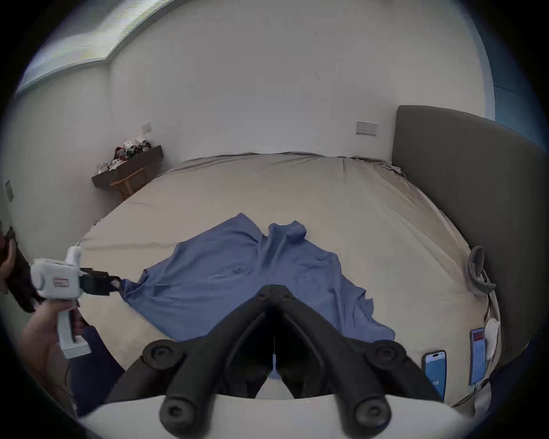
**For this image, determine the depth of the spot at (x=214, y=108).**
I'd estimate 111.5 centimetres.

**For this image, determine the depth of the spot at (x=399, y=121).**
I'd estimate 82.5 centimetres.

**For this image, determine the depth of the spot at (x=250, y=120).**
I'd estimate 115.3 centimetres.

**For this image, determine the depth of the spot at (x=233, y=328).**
I'd estimate 6.3 centimetres.

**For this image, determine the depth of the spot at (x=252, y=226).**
I'd estimate 53.1 centimetres.

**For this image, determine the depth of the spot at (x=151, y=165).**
I'd estimate 134.5 centimetres.

